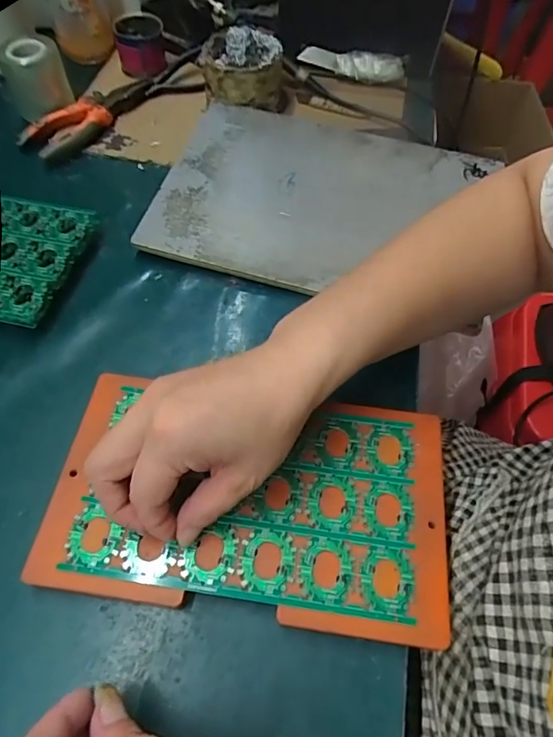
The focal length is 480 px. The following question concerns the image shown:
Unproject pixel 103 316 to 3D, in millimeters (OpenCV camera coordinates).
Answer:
(-142, -43, 391)

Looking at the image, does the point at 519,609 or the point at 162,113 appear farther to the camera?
the point at 162,113

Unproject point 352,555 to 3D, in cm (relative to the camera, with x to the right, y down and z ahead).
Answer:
(4.4, 10.9, 27.6)

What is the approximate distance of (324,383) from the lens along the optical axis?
0.249m

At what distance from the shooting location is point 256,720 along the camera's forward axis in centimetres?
25.0

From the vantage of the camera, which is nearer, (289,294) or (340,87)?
(289,294)

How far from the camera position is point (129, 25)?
1.823 ft

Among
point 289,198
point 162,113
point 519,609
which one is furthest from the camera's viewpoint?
point 162,113

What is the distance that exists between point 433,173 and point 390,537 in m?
0.341

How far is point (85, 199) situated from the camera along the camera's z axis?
1.528ft

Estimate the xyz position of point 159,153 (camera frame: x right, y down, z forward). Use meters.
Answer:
(-0.123, -0.227, 0.502)

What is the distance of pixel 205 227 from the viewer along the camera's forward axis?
42.1 centimetres

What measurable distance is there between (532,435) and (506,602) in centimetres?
48.5

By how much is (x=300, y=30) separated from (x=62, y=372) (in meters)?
0.606

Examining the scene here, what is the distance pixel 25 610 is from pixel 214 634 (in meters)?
0.111

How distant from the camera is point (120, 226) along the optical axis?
1.481 ft

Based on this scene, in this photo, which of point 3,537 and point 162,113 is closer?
point 3,537

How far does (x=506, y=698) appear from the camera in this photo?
22.0 centimetres

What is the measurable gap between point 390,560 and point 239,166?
369 mm

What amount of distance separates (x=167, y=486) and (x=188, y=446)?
0.085ft

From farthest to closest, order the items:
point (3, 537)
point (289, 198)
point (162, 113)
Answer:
1. point (162, 113)
2. point (289, 198)
3. point (3, 537)

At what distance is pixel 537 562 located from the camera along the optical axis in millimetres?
216

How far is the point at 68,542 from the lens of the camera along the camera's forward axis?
28.0 cm
